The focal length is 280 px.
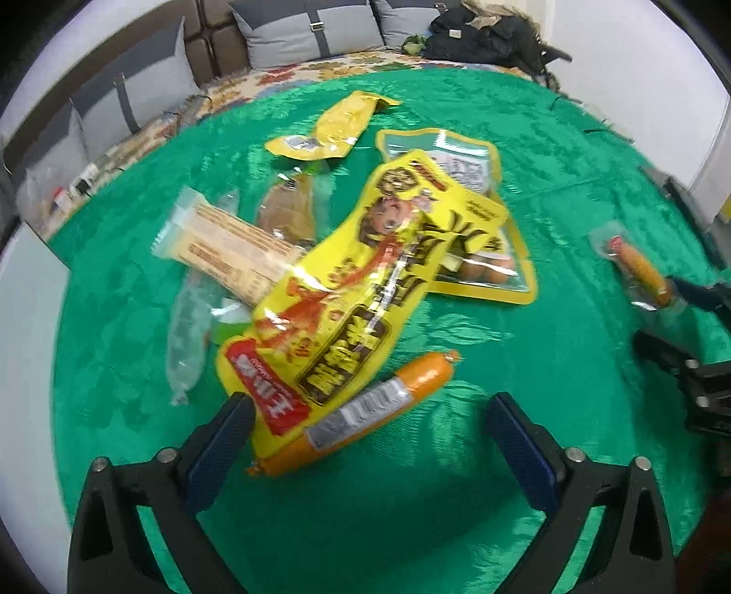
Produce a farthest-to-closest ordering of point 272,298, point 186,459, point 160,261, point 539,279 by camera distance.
point 160,261 → point 539,279 → point 272,298 → point 186,459

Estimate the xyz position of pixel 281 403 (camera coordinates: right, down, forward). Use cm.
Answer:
(-3.8, 3.9, 11.3)

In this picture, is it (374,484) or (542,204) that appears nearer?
(374,484)

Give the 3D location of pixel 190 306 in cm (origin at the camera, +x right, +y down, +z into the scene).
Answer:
(-9.9, -0.4, 13.4)

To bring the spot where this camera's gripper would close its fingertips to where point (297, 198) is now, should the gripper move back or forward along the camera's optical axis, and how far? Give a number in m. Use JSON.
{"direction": "forward", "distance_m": 0.026}

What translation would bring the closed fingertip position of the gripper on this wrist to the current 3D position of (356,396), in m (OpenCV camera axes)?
(-0.005, 0.000, -0.017)

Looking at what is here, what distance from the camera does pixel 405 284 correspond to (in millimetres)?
121

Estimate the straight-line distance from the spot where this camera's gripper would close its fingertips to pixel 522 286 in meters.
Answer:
0.094

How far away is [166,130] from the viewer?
1.785 ft

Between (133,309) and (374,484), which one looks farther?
(133,309)

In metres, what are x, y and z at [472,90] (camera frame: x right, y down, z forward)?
(0.161, -0.348, 0.314)

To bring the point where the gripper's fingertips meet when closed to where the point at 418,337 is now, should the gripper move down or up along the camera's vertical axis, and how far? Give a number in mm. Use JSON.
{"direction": "up", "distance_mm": 23}

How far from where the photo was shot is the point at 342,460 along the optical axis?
0.365 ft

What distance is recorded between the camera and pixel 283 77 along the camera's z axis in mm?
635

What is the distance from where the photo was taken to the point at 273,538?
9.3 cm

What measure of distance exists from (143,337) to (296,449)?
0.443ft

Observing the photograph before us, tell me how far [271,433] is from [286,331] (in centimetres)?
4.6

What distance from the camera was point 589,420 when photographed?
107 millimetres

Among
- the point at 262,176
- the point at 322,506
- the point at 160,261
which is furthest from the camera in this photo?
the point at 262,176

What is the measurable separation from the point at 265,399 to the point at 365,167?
0.186 metres

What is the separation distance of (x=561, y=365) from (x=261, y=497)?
6.46 inches

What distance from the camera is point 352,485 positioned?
106 mm

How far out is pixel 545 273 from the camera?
15.0cm

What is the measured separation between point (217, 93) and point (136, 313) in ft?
3.299

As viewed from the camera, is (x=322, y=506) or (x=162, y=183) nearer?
(x=322, y=506)

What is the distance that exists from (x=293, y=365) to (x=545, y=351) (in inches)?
4.99

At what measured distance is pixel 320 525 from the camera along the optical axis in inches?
3.81
